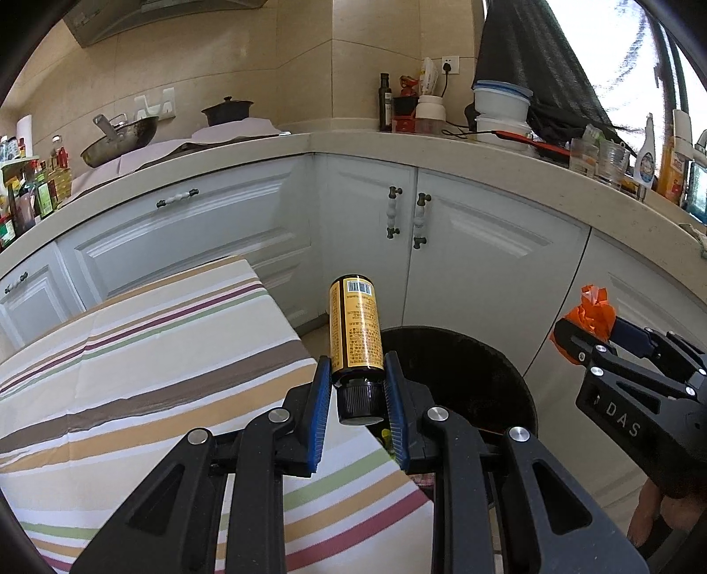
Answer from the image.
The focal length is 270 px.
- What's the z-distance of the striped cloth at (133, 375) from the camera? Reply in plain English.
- 20.7 cm from the camera.
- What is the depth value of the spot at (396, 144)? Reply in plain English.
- That's 46.2 cm.
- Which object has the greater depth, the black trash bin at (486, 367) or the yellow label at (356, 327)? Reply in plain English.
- The black trash bin sits farther back.
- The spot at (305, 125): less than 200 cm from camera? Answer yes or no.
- Yes.
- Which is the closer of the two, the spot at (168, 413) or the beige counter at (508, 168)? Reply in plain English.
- The spot at (168, 413) sits closer.
